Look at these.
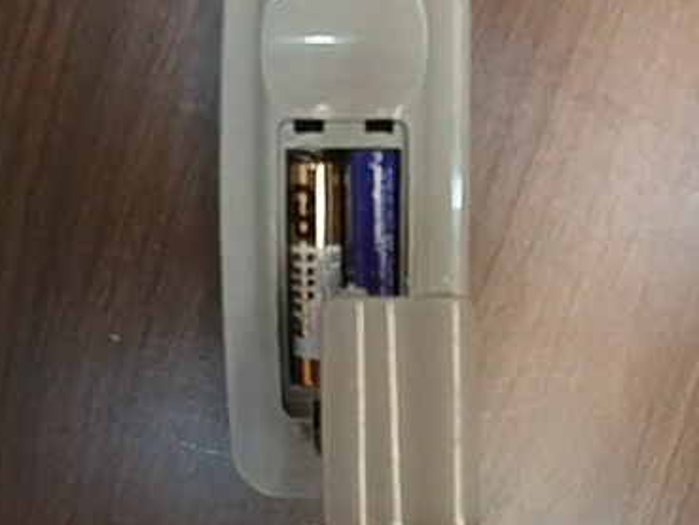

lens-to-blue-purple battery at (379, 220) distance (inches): 4.5
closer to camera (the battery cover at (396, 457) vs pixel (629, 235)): battery cover at (396, 457)
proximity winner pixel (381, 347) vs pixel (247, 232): pixel (381, 347)
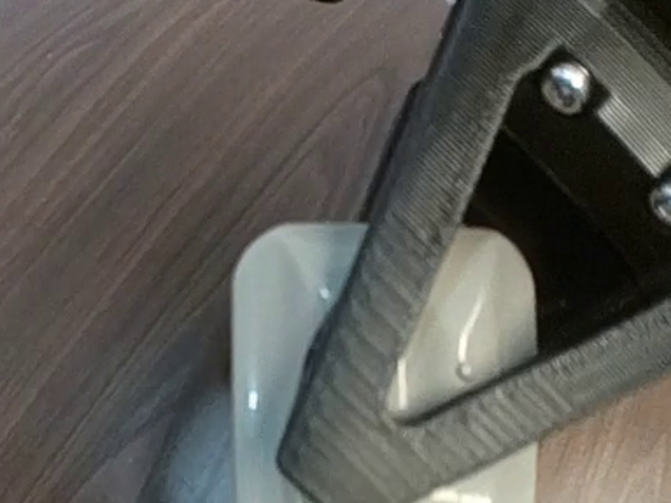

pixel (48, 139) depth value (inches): 11.9
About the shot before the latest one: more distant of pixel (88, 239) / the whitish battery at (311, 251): pixel (88, 239)
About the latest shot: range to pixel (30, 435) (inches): 8.0
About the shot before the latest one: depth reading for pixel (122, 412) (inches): 5.7
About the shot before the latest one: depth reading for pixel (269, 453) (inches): 5.0
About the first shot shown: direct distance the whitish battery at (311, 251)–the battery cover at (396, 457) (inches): 1.7
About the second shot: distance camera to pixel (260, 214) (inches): 10.6
